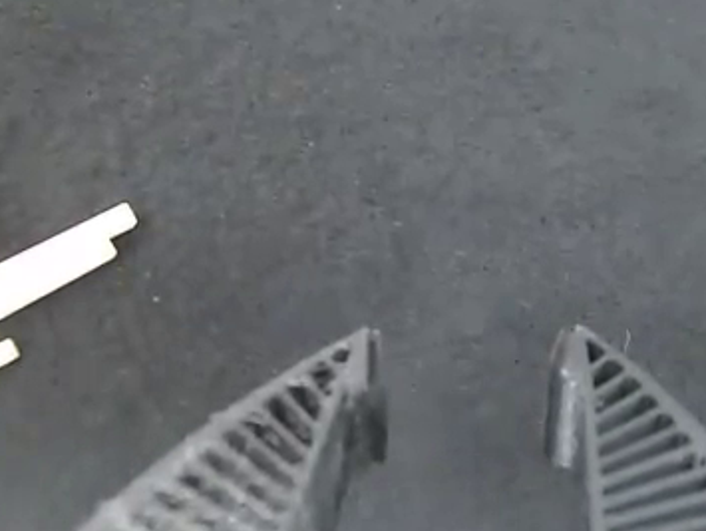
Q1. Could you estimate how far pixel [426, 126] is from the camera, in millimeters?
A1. 217 mm

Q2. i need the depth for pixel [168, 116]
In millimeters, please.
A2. 227 mm

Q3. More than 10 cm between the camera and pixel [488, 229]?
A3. yes

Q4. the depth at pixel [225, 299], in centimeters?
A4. 20.2 cm

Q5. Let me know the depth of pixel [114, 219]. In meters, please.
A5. 0.213 m

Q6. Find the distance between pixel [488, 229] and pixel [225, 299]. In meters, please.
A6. 0.060 m

